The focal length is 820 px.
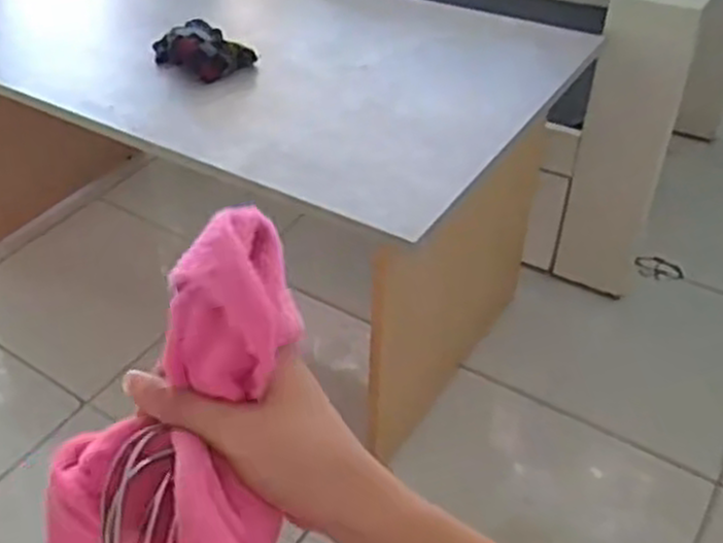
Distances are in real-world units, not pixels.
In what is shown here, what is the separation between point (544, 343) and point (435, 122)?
0.59m

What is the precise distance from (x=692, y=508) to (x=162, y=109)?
86.6 centimetres

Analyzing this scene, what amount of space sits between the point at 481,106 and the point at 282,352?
0.73 metres

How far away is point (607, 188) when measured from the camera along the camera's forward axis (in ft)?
4.48

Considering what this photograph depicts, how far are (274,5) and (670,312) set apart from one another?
806 mm

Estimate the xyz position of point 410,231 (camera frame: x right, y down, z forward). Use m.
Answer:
(0.045, -0.041, 0.821)

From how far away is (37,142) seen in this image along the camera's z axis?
1507 mm

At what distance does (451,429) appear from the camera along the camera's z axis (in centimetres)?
136.6

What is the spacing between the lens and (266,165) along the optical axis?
3.010ft

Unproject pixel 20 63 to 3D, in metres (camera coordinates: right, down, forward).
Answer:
(-0.510, -0.312, 1.144)

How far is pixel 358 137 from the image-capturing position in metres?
0.97

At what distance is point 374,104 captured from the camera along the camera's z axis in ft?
3.40

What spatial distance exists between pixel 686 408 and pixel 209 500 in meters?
1.18

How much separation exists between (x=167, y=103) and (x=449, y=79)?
0.37 meters

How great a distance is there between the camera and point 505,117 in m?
0.98

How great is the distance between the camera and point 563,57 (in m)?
1.10

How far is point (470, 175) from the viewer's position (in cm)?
88.5

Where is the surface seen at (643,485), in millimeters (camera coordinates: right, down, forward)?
(371, 284, 1207)
